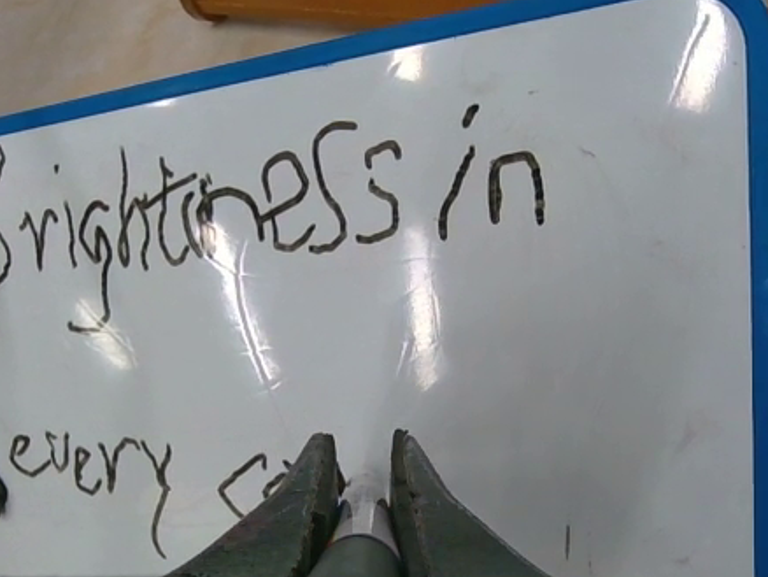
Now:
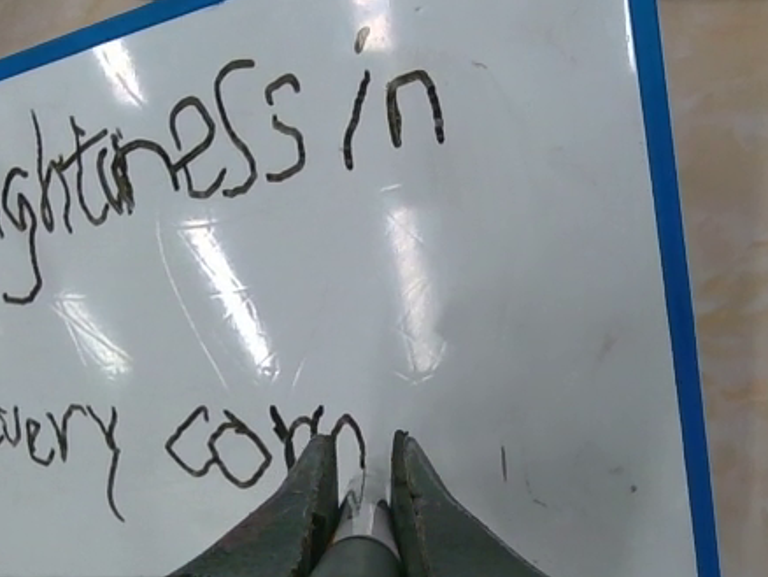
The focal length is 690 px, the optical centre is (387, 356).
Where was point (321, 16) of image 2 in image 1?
[431, 88]
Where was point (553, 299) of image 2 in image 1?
[638, 387]
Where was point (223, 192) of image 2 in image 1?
[309, 247]
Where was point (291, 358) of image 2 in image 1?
[360, 416]
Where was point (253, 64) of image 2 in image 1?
[355, 126]
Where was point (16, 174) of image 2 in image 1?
[97, 207]
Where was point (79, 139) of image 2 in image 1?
[167, 180]
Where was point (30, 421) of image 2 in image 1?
[80, 449]
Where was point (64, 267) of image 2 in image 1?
[134, 302]
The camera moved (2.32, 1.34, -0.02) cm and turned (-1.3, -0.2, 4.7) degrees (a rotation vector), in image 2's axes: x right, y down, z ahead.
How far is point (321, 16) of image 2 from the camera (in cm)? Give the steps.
Match in image 1: (431, 88)
Lens distortion: small
Corrected for the turn = (431, 88) rotated by (1.3, 0.2, -4.7) degrees = (411, 67)
Parallax in x = 411 − 321 = 90 px
Pixels from centre = 411 − 387 = 24 px
Depth = (focal length × move right − pixels from centre × move ahead) ÷ parallax = (690 × 2.32 − 24 × (-0.02)) ÷ 90 = (1600.8 − (-0.48)) ÷ 90 = 1601.28 ÷ 90 = 17.8 cm
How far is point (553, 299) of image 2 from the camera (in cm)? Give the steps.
Match in image 1: (638, 387)
Lens distortion: small
Corrected for the turn = (638, 387) rotated by (1.3, 0.2, -4.7) degrees = (642, 351)
Parallax in x = 642 − 553 = 89 px
Pixels from centre = 642 − 387 = 255 px
Depth = (focal length × move right − pixels from centre × move ahead) ÷ parallax = (690 × 2.32 − 255 × (-0.02)) ÷ 89 = (1600.8 − (-5.1)) ÷ 89 = 1605.9 ÷ 89 = 18.0 cm
